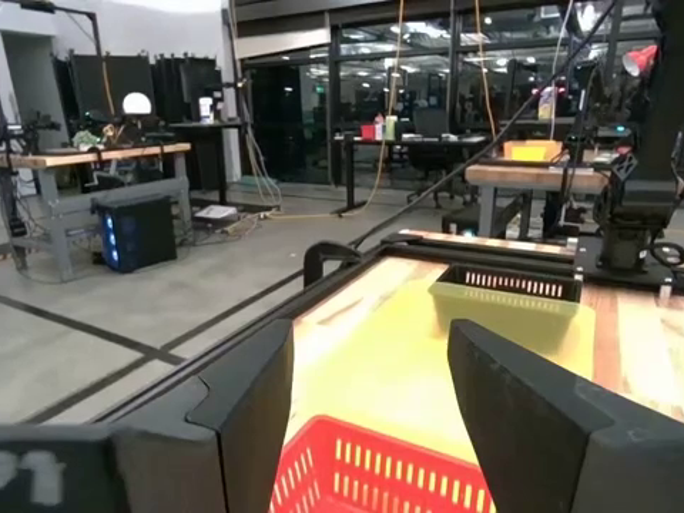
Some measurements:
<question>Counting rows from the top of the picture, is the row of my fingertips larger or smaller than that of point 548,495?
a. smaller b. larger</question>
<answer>a. smaller</answer>
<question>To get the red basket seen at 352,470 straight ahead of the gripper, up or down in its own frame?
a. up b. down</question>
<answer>b. down</answer>
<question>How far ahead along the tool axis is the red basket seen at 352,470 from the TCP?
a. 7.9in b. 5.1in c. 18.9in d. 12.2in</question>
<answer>b. 5.1in</answer>
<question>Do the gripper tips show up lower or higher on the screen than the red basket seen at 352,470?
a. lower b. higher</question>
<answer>b. higher</answer>
